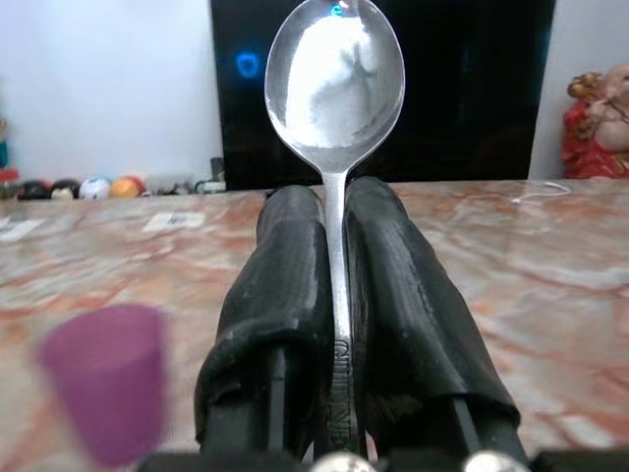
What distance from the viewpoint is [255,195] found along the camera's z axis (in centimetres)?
88.7

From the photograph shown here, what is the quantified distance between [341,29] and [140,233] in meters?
0.62

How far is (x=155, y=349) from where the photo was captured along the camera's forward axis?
23.1 centimetres

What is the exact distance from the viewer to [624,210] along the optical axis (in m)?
0.73

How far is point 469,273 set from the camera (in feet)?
1.55

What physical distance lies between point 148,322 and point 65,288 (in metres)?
0.30

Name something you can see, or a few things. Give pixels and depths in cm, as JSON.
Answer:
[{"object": "spoon", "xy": [336, 85], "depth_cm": 11.3}]

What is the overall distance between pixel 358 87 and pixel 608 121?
5.094 feet

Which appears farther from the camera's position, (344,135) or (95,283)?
(95,283)

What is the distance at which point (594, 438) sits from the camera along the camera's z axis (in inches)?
9.87

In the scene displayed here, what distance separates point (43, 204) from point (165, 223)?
1.224ft

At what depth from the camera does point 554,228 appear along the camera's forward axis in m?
0.62

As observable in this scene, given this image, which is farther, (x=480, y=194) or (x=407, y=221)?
(x=480, y=194)

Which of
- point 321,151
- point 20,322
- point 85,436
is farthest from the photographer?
point 20,322

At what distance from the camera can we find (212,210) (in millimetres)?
776

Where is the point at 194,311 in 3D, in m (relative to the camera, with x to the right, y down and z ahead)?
(-0.126, 0.084, 0.420)

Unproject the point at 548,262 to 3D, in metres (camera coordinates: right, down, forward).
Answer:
(0.300, 0.038, 0.504)

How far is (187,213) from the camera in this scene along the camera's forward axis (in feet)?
2.51
